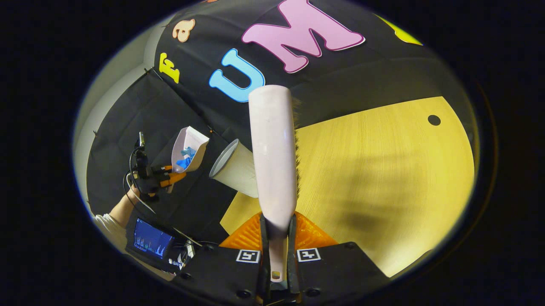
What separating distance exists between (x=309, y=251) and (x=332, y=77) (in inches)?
18.95

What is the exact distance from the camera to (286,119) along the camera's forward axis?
0.096 m

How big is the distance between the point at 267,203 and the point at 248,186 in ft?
1.401

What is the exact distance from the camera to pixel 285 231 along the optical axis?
0.109 meters

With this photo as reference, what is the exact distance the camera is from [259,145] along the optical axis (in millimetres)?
99

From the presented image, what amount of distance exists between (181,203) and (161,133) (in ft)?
1.881

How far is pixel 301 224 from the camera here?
0.103 metres

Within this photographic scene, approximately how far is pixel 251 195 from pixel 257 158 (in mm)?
496

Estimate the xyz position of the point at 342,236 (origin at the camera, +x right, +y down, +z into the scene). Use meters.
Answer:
(0.170, 0.222, 0.248)

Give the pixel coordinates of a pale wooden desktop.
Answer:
(383, 178)

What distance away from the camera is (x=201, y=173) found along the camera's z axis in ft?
2.787

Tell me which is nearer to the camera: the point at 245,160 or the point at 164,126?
the point at 245,160

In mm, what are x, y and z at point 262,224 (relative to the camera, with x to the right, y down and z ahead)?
(-9, 66, 103)

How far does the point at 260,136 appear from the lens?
0.097m

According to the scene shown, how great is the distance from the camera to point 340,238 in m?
0.246

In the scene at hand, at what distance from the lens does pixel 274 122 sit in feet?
0.312

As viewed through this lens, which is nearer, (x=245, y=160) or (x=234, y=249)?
(x=234, y=249)

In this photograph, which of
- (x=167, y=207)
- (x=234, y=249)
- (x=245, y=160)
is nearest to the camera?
(x=234, y=249)
